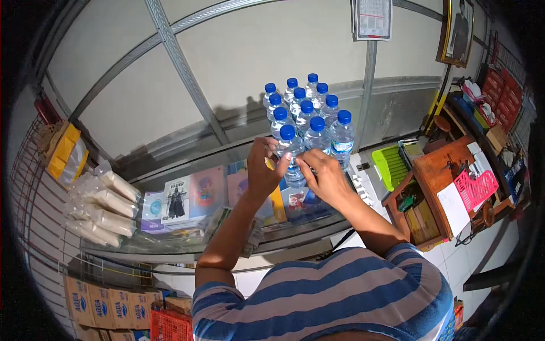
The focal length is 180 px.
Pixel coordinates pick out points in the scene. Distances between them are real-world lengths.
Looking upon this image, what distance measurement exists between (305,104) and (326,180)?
19.1 cm

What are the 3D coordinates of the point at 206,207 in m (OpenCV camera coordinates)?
(-0.258, 0.170, 0.614)

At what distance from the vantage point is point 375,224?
0.315 meters

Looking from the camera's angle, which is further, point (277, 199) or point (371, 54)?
point (371, 54)

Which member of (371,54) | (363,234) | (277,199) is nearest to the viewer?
(363,234)

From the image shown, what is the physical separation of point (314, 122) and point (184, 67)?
913mm

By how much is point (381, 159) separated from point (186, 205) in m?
1.467

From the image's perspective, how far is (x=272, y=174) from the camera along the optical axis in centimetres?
35.2

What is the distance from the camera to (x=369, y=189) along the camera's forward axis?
1.531 meters

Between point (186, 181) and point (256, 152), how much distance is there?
50.0cm

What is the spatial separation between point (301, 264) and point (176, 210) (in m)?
0.552

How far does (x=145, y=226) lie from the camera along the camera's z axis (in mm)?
624

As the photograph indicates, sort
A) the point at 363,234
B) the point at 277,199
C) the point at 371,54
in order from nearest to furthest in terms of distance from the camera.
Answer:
the point at 363,234 → the point at 277,199 → the point at 371,54

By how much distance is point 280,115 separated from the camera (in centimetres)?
39.7

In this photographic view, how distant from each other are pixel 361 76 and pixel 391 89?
1.228ft

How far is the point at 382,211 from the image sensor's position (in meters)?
1.390

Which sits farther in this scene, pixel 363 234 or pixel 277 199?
pixel 277 199

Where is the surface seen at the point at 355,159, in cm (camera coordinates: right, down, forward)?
(89.0, -3.6, 177.4)

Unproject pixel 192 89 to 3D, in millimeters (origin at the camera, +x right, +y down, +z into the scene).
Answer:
(-522, -467, 953)

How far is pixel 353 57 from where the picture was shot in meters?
0.984

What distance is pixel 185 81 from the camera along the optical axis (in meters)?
0.898

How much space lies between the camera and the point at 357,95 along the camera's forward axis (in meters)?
1.175
